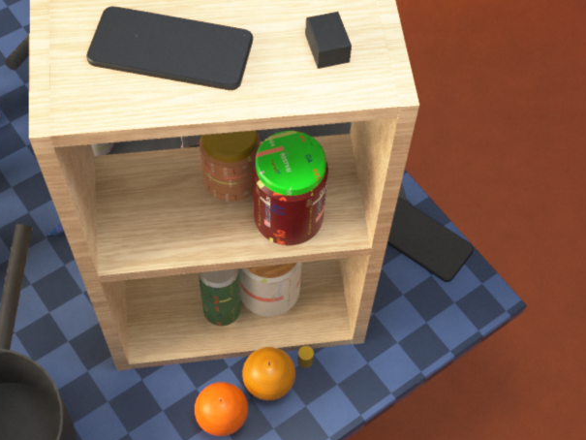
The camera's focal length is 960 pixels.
camera range to the phone seen at [427, 241] (feet):
5
camera range to the jar seen at [229, 163] (feet):
4
camera range to the spot at [561, 225] (feet):
7
camera range to the spot at [92, 292] (feet):
4
camera range to the spot at [406, 221] (feet):
5
camera range to the spot at [62, 348] (feet):
4
distance from camera to the spot at [22, 231] (feet):
4
